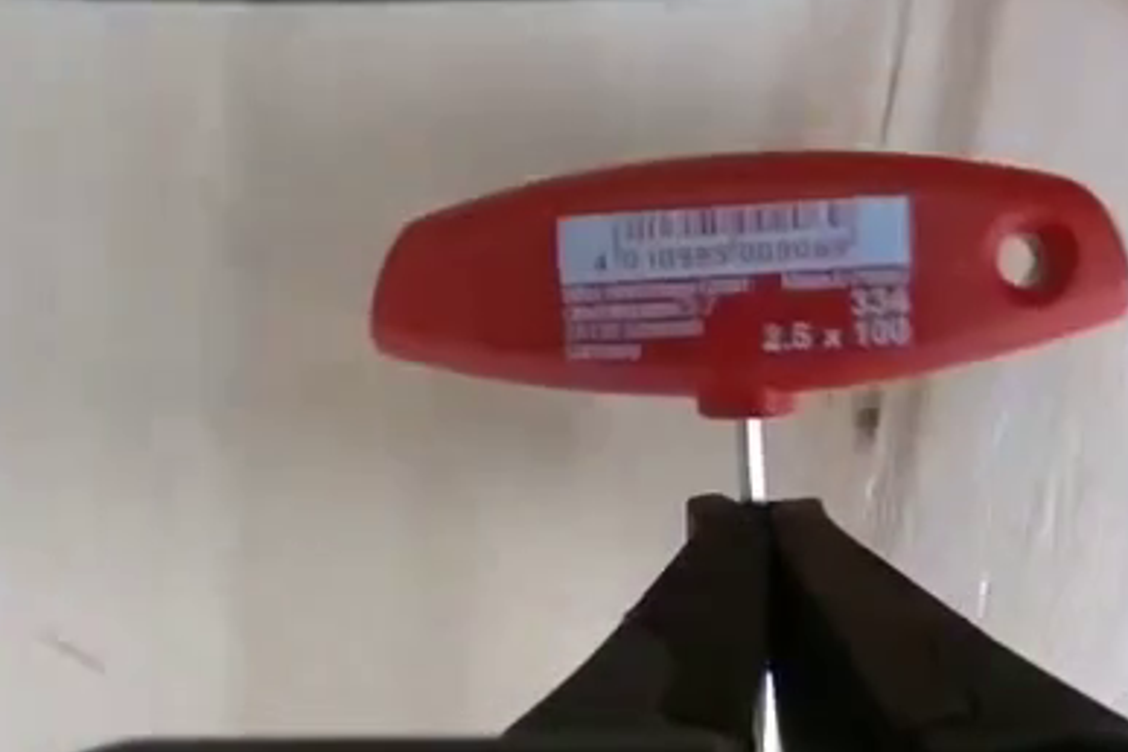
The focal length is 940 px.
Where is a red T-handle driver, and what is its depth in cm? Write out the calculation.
Pixel: (733, 281)
Opposite edges: (380, 344), (1126, 307)
Apparent size = √((1126 − 380)² + (344 − 307)²) = 747 px
Physical size ≈ 7.9 cm
Depth = focal length × physical size / apparent size = 940 × 7.9 / 747 = 9.9 cm
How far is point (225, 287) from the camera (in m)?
0.123
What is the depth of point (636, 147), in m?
0.120
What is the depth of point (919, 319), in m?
0.094
